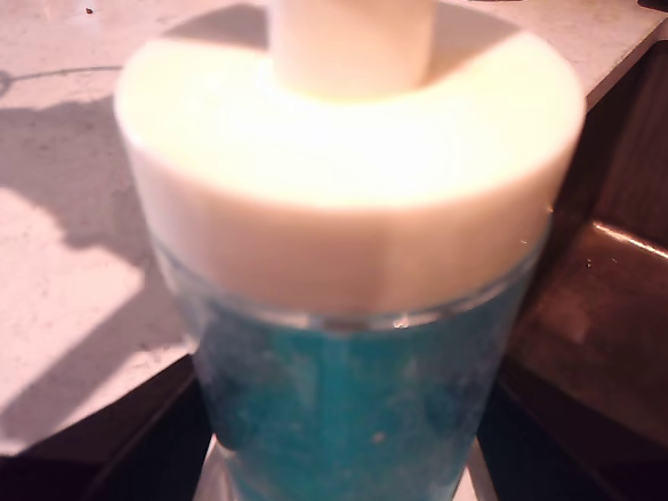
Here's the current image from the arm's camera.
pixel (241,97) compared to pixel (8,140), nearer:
pixel (241,97)
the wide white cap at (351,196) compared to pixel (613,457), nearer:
wide white cap at (351,196)
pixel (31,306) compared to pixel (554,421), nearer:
pixel (554,421)
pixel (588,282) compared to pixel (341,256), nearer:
pixel (341,256)
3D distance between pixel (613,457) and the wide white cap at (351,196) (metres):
0.059
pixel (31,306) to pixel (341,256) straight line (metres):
0.170
